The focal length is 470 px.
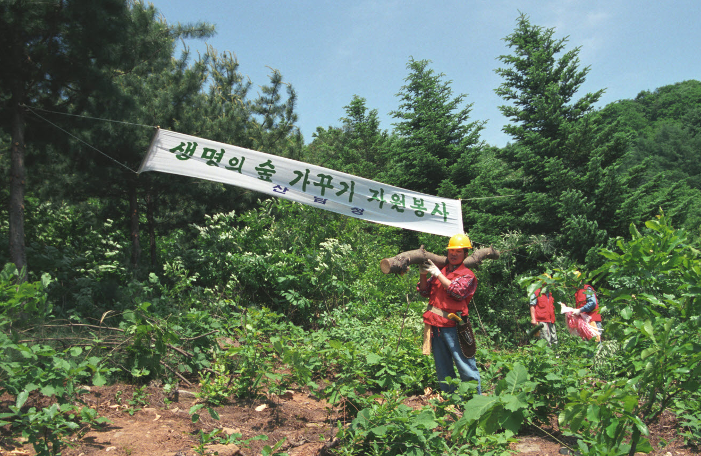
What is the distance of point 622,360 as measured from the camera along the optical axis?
3.50 meters

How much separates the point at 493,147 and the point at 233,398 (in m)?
10.8

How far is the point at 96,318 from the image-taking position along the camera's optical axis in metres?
5.02

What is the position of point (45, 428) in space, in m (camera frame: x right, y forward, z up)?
(-1.51, 2.27, -0.99)

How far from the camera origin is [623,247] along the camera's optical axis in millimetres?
2326

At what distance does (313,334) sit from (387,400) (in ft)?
4.69

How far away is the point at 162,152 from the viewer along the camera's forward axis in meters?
5.37

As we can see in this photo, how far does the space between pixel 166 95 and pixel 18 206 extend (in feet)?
9.66

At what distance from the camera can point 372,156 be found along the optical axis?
2092cm

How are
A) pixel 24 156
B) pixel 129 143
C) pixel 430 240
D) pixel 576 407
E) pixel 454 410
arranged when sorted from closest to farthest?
1. pixel 576 407
2. pixel 454 410
3. pixel 24 156
4. pixel 129 143
5. pixel 430 240

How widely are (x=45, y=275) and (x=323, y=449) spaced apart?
7.81 feet

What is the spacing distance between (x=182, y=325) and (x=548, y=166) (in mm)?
7858

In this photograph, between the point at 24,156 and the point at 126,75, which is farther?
the point at 126,75

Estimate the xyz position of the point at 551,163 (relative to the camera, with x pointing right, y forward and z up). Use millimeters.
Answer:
(4011, 9593, 1297)

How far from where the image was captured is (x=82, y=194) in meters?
6.88

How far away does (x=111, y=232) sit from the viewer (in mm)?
7496

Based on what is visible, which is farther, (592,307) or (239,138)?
(239,138)

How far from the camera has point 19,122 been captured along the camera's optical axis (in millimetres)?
5050

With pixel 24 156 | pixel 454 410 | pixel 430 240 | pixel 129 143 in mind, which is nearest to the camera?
pixel 454 410

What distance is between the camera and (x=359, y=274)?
7.91 meters

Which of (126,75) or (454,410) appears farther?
(126,75)

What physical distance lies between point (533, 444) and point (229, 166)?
4142 millimetres

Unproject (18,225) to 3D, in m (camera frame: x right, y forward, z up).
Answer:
(-3.59, 4.95, 0.02)
